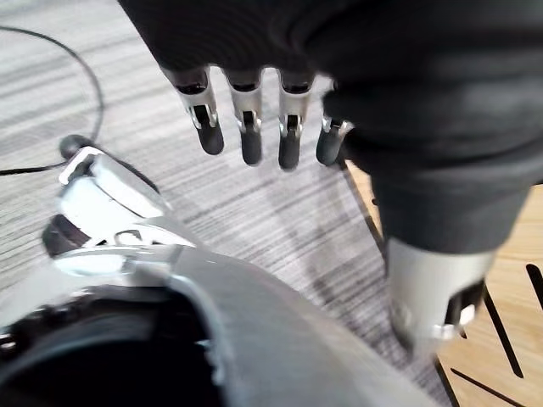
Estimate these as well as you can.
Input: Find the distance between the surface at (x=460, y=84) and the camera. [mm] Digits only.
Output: 53
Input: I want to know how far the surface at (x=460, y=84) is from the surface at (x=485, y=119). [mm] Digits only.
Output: 10
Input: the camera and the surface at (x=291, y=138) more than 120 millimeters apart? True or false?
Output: true
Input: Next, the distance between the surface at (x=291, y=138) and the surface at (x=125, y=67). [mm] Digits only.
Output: 634
